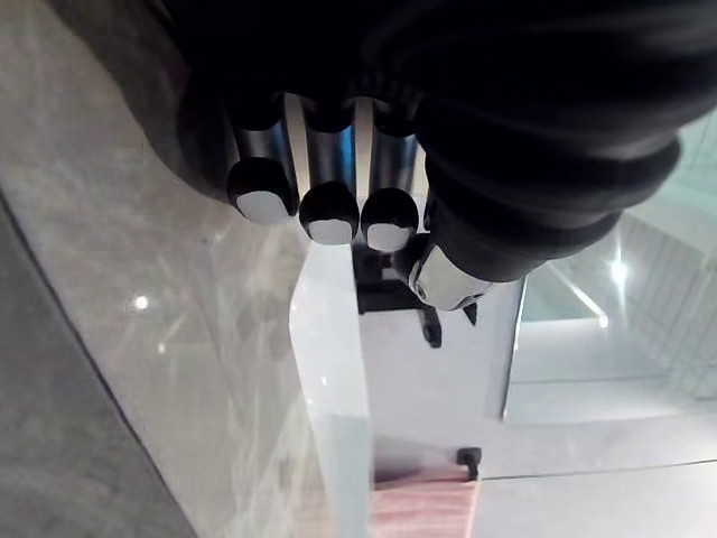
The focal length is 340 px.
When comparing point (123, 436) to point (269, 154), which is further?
point (269, 154)

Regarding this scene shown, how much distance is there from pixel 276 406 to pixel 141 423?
5.4 centimetres

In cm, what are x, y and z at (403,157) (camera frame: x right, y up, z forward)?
(1.0, 3.4, 9.6)

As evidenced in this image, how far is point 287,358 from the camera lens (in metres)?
0.138

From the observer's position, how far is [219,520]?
0.294 ft

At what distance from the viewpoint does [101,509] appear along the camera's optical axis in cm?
5.9

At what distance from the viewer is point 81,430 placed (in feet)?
0.217

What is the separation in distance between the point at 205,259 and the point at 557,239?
0.259ft

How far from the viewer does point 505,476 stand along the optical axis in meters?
0.891

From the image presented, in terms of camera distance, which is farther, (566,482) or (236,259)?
(566,482)

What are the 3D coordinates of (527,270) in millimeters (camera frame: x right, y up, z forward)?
(39, 2, 82)

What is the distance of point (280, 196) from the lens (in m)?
0.090

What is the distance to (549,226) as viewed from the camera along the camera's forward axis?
0.063 m

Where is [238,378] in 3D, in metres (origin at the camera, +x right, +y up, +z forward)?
(-0.038, -0.029, 0.100)

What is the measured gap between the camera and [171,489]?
70mm

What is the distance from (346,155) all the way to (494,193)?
51 millimetres

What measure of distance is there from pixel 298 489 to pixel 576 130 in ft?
0.506

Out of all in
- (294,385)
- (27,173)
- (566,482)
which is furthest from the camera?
(566,482)

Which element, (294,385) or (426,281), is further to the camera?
(294,385)

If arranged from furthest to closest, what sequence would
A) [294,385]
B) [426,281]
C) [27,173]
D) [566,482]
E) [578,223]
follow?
[566,482] → [294,385] → [426,281] → [578,223] → [27,173]

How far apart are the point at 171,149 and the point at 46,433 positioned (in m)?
0.063

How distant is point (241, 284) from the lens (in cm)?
10.5
